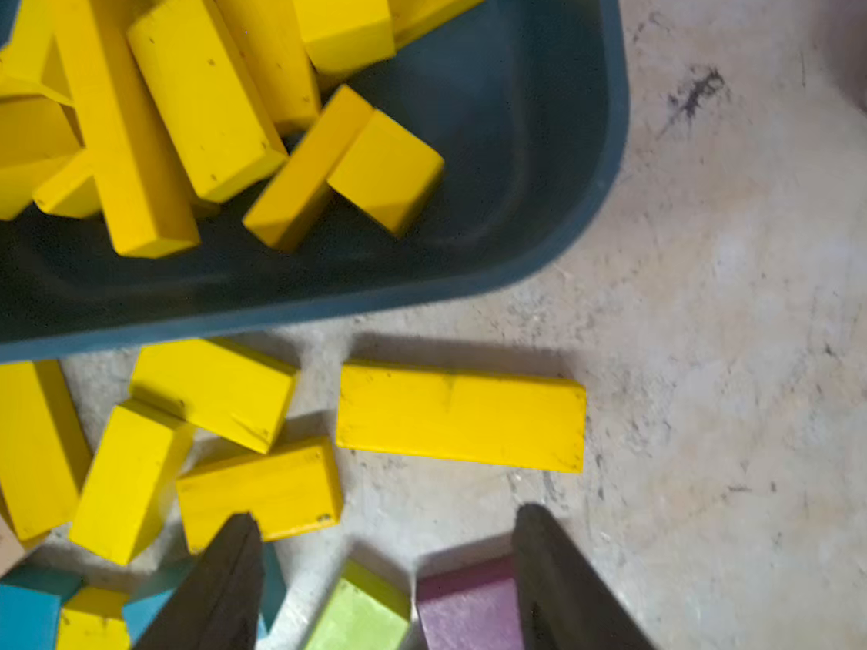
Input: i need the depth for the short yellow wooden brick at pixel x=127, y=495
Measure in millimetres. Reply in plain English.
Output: About 190 millimeters.
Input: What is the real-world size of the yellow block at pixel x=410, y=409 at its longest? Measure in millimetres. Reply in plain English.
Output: About 90 millimeters, I think.
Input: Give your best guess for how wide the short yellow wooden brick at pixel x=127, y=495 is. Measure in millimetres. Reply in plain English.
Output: I'd say 32 millimeters.
